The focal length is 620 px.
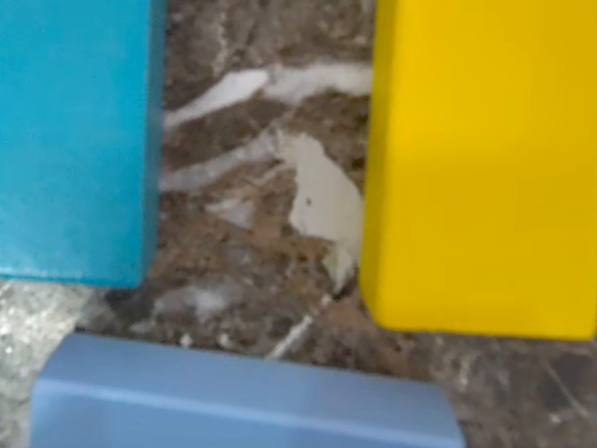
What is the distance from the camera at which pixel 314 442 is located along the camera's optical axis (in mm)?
89

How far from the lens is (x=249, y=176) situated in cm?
9.7

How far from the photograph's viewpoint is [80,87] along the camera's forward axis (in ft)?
0.253

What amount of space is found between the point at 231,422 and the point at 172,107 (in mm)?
44

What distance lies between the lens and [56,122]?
78mm

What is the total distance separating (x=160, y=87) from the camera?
0.283ft

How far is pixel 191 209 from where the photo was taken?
0.321ft

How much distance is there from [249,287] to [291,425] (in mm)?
22

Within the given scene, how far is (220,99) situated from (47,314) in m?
0.044

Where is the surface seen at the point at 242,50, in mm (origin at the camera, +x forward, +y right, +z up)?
(92, -9, 25)

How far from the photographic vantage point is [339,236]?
101mm

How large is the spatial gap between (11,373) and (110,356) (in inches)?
0.92

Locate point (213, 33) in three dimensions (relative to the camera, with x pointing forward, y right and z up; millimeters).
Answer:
(91, -13, 27)

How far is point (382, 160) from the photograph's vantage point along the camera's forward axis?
0.086m

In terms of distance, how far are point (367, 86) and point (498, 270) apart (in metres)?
0.031

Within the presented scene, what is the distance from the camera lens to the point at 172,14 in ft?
0.294

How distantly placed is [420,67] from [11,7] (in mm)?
54

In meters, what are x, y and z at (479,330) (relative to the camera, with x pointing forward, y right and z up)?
(0.090, 0.024, -0.013)
